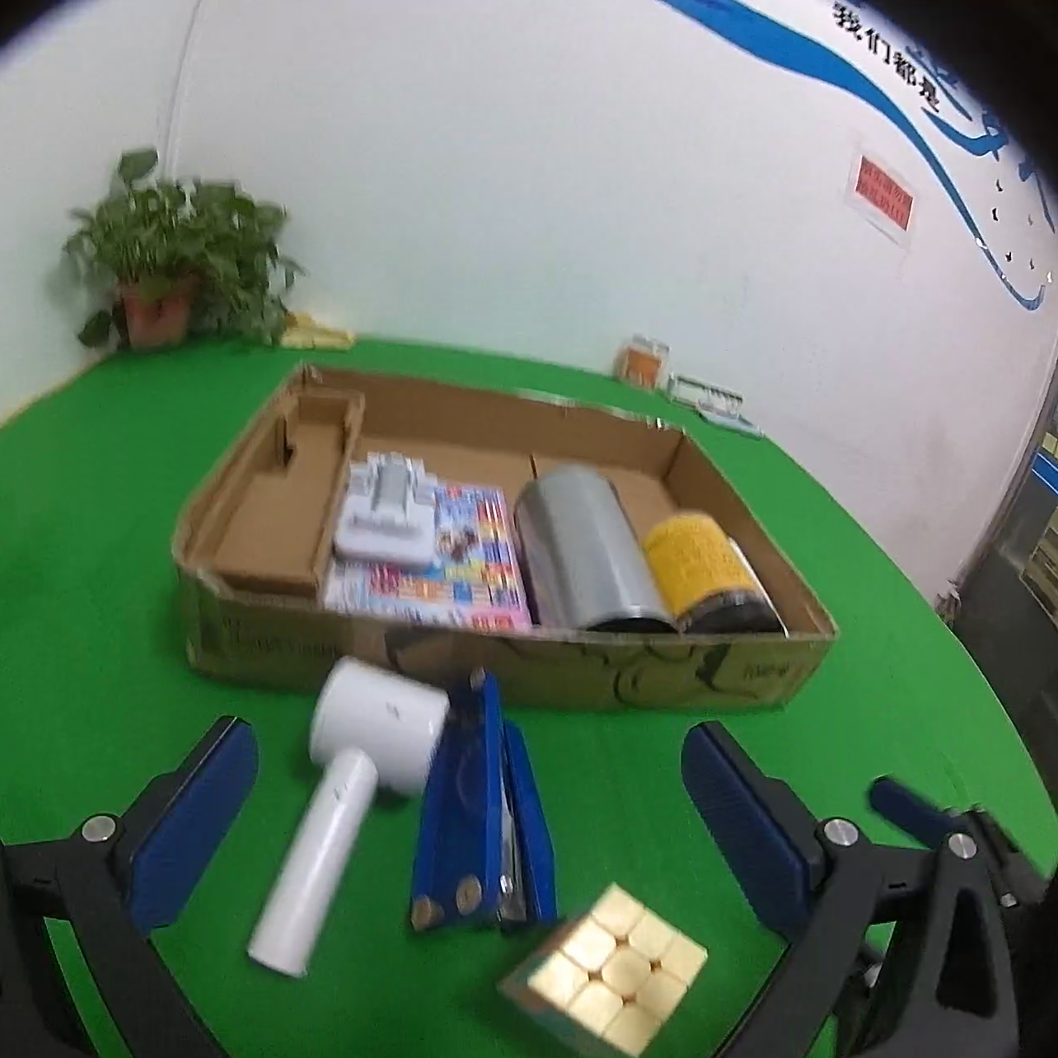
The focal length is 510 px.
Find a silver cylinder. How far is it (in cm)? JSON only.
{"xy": [590, 578], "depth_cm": 28.4}
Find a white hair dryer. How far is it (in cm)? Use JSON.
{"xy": [375, 730], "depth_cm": 21.8}
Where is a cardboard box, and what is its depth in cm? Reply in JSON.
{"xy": [251, 545], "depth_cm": 29.2}
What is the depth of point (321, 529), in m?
0.316
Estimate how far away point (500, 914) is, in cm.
18.5
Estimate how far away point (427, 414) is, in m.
0.527
